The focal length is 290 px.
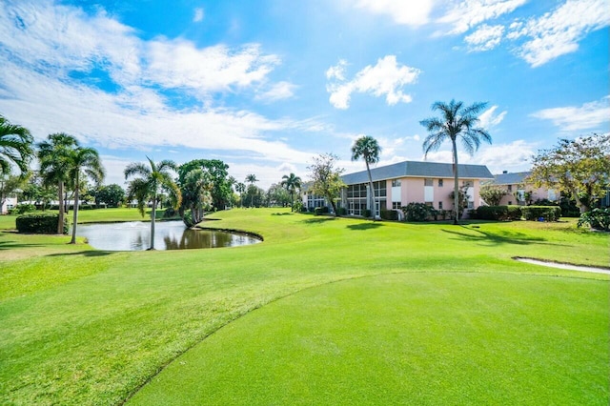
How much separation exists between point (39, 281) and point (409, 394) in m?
12.1

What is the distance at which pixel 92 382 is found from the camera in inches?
165

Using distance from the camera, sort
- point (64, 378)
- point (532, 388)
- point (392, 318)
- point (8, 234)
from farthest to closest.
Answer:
point (8, 234) → point (392, 318) → point (64, 378) → point (532, 388)

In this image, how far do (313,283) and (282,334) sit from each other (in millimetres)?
3659

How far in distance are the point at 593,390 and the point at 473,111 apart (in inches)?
1164

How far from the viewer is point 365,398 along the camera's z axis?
349 cm

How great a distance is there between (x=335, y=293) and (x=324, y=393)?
13.5ft

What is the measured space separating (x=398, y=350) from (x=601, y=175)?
104 ft

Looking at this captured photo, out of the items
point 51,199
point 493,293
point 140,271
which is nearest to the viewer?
point 493,293

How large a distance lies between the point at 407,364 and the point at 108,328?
5.92 meters

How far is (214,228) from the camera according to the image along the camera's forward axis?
136 ft

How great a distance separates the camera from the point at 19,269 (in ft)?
36.8

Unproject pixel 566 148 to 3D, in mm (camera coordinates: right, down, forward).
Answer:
(24191, -5067, 26594)

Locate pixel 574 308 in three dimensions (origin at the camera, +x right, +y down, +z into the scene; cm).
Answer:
(582, 228, 622)

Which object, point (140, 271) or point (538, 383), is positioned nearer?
point (538, 383)

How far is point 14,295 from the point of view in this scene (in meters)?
8.32

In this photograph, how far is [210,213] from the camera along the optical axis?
6925 cm

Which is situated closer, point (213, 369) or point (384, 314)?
point (213, 369)

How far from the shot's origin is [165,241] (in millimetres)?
30641

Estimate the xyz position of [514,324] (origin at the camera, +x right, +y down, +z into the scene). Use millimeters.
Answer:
(3972, 2307, 5461)

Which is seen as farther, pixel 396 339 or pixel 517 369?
pixel 396 339

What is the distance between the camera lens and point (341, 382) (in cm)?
383

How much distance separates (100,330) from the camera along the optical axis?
5949mm
